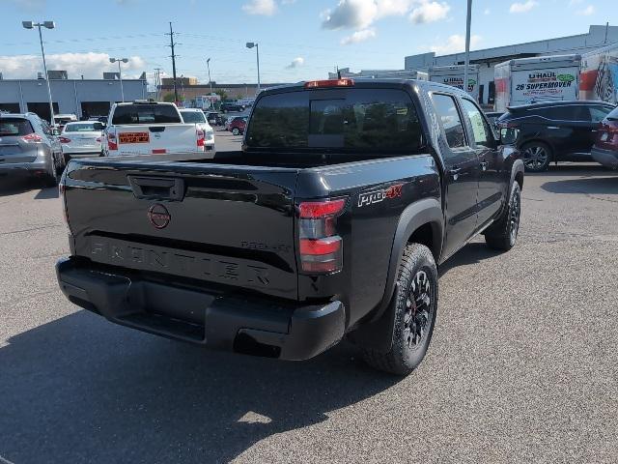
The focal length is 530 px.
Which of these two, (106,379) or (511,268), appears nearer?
(106,379)

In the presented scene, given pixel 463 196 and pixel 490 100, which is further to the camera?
pixel 490 100

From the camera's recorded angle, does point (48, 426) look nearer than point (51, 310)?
Yes

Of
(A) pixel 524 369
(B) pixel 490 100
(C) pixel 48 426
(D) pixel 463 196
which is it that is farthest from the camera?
(B) pixel 490 100

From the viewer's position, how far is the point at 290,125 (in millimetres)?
4398

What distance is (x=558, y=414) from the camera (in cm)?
295

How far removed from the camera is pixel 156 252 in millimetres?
2973

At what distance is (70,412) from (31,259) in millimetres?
3724

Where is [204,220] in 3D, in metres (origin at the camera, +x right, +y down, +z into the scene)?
(-0.55, -0.06, 2.74)

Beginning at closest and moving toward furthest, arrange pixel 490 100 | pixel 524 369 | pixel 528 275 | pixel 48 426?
pixel 48 426
pixel 524 369
pixel 528 275
pixel 490 100

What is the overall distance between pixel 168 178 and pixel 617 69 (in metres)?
22.8

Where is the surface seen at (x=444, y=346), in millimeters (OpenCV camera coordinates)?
(989, 835, 3830)

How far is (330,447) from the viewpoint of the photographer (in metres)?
2.71

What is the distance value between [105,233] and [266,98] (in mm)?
1980

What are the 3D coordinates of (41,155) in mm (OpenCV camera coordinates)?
(-5652, -1619, 11078)

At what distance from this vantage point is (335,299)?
8.54ft

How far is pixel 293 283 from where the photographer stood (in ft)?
8.36

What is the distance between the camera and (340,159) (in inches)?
165

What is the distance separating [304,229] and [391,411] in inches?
50.6

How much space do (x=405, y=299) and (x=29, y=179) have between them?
13.1 metres

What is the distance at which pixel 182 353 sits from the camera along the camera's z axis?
381 centimetres

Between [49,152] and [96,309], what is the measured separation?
9.65 meters

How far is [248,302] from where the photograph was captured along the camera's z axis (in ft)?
8.70
